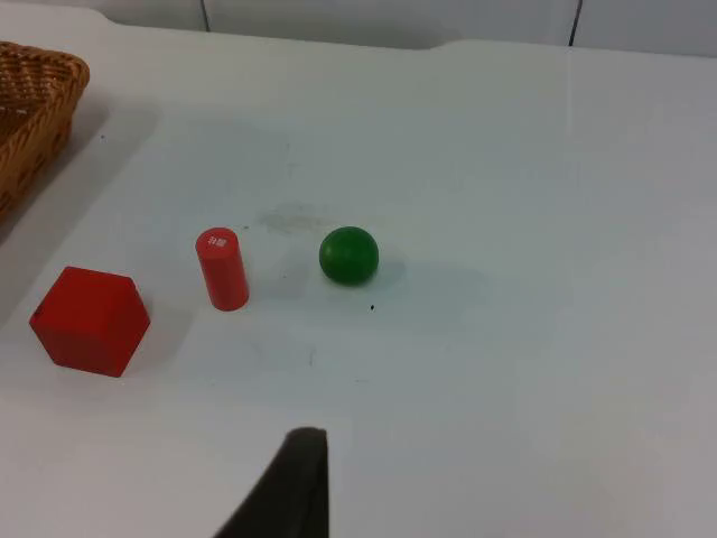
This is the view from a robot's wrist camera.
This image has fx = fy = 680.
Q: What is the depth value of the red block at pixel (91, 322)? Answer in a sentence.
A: The range from the camera to the red block at pixel (91, 322) is 421 millimetres.
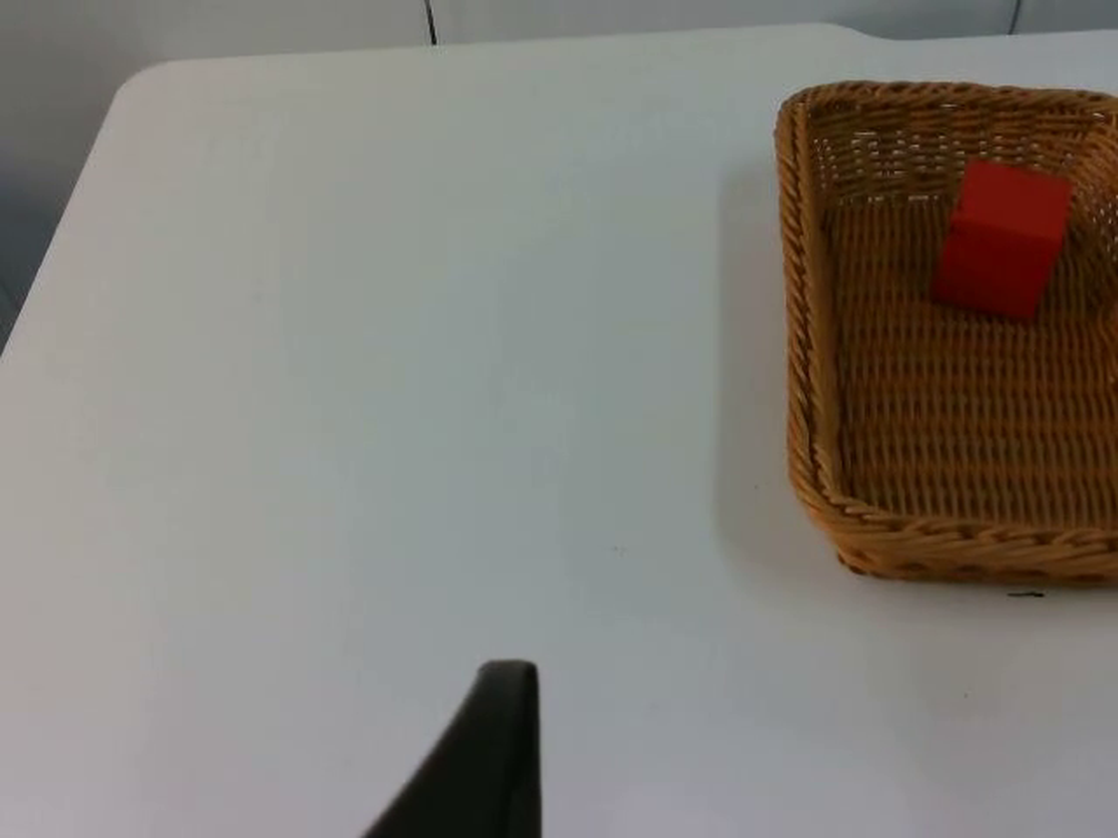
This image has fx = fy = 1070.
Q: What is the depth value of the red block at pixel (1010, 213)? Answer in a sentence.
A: The range from the camera to the red block at pixel (1010, 213) is 489 millimetres.
